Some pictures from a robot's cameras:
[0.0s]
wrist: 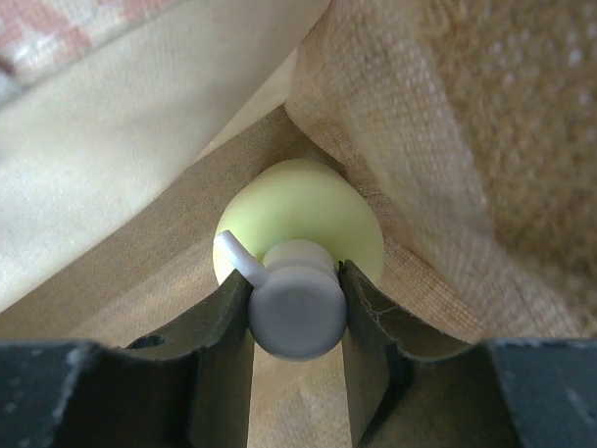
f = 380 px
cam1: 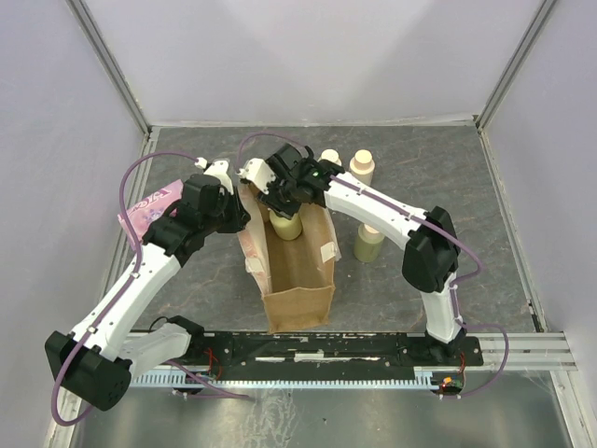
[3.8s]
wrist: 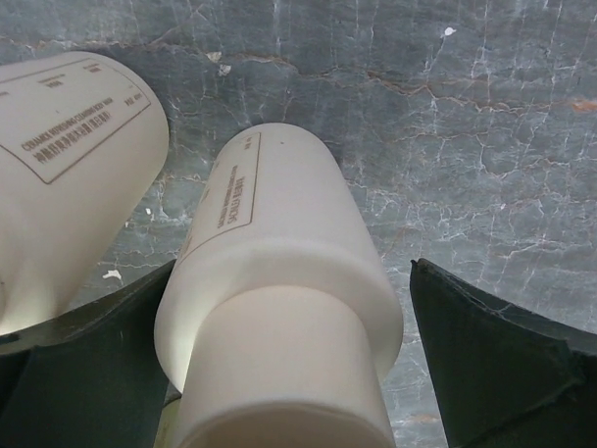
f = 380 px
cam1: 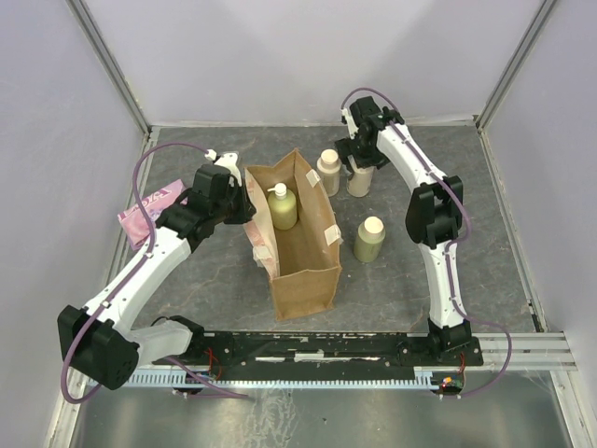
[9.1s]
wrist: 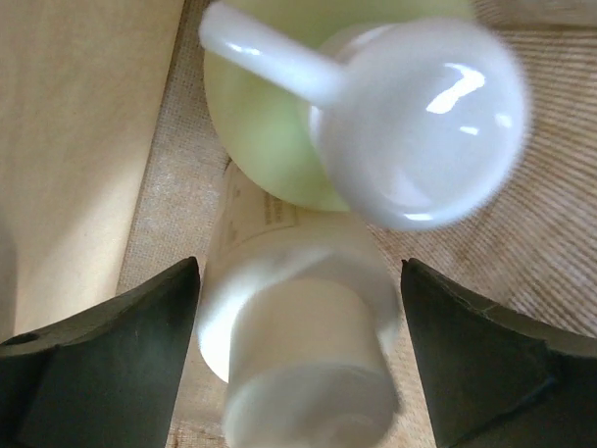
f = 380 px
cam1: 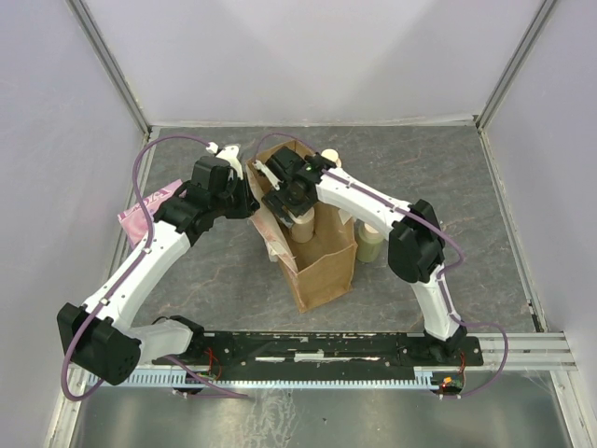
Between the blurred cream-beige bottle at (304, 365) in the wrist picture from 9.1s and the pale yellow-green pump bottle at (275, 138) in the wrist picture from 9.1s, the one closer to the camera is the blurred cream-beige bottle.
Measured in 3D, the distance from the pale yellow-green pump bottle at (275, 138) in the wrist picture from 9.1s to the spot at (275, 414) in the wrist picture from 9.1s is 2.8 in.
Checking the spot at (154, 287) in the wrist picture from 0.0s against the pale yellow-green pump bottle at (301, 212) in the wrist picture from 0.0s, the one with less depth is the pale yellow-green pump bottle at (301, 212) in the wrist picture from 0.0s.
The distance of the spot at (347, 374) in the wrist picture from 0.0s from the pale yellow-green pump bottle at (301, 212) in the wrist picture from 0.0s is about 2.5 in.
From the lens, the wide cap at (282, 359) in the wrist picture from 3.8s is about 3.0 in away.
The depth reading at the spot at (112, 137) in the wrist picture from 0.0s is 3.2 in.
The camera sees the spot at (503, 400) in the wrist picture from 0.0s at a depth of 1.4 in.
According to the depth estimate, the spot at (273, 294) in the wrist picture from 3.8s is 3.6 in from the camera.
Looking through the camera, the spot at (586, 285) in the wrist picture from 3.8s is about 10.3 in away.
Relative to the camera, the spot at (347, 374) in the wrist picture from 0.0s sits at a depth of 4.8 in.
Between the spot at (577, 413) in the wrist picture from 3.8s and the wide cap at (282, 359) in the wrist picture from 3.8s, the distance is 2.0 in.
